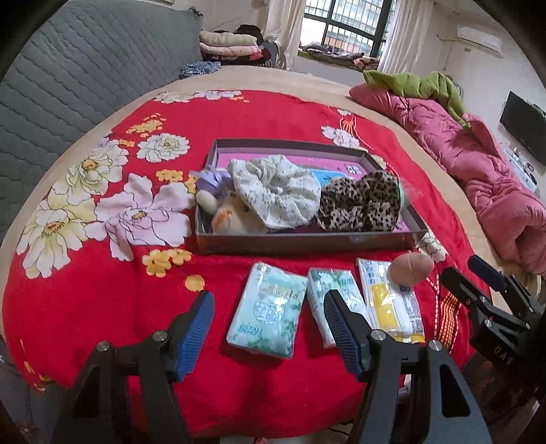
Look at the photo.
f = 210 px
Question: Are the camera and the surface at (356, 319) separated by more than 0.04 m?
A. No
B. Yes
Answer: B.

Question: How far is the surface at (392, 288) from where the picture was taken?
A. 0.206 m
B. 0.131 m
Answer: A.

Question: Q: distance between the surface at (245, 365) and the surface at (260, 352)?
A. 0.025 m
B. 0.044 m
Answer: A.

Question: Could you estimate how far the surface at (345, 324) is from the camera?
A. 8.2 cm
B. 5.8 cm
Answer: A.

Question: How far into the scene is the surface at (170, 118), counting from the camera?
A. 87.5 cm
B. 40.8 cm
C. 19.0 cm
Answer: B.

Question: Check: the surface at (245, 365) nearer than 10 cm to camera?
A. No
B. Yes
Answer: A.

